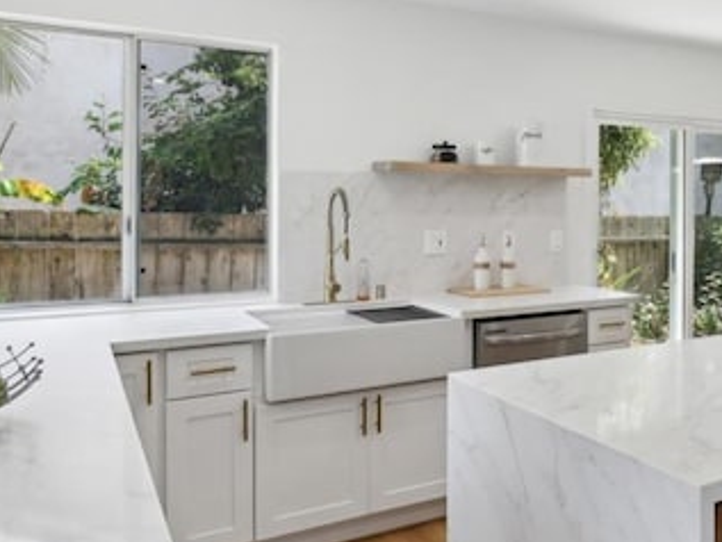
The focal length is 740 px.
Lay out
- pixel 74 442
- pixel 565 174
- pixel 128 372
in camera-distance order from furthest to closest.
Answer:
pixel 565 174, pixel 128 372, pixel 74 442

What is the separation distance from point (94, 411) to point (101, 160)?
70.5 inches

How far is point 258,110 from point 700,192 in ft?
9.81

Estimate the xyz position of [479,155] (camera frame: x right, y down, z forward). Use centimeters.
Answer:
(62, -60, 375)

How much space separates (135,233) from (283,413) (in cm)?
109

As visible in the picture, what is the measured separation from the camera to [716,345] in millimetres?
2166

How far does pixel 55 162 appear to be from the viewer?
329 centimetres

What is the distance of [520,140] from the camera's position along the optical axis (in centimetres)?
385

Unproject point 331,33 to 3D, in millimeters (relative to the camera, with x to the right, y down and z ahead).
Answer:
(-132, -1150, 3530)

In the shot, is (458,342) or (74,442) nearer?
(74,442)

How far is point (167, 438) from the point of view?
280cm

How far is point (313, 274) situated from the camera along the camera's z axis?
3546mm

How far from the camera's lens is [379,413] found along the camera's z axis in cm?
307

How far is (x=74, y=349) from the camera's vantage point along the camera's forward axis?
256cm

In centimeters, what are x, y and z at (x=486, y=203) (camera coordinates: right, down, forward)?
(68, -36, 389)

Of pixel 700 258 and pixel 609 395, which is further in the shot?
pixel 700 258

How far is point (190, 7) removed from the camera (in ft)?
10.8

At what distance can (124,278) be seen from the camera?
3.41 m

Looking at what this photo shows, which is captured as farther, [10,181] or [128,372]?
[10,181]

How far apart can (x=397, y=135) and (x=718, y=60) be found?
244 cm

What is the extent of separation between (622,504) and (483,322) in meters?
1.92

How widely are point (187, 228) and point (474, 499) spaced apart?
7.03 ft

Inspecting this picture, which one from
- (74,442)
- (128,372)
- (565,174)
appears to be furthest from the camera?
(565,174)
